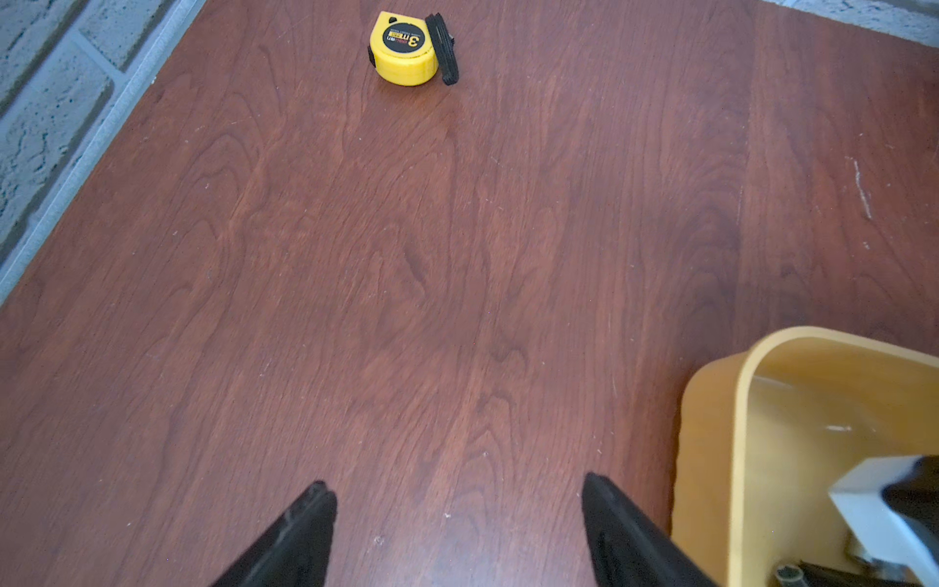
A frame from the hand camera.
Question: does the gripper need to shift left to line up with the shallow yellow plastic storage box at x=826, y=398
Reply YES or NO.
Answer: NO

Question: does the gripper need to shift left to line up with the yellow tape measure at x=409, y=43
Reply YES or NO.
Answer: YES

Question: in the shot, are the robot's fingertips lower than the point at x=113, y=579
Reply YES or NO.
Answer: NO.

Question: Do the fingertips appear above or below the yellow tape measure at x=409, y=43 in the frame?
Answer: In the frame, the fingertips are below the yellow tape measure at x=409, y=43.

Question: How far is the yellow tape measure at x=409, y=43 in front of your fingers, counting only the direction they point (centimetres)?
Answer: Something like 27.6cm.

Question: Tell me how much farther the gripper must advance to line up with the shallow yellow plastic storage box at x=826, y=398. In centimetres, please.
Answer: 11.7cm more.

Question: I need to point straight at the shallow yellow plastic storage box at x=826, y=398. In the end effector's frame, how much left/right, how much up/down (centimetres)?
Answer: It's 26.1cm right and 8.0cm down in the gripper's frame.

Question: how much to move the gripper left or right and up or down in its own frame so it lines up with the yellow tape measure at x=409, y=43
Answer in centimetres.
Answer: To center the yellow tape measure at x=409, y=43 on the tool axis, the gripper moves 4.7cm left and 14.1cm up.

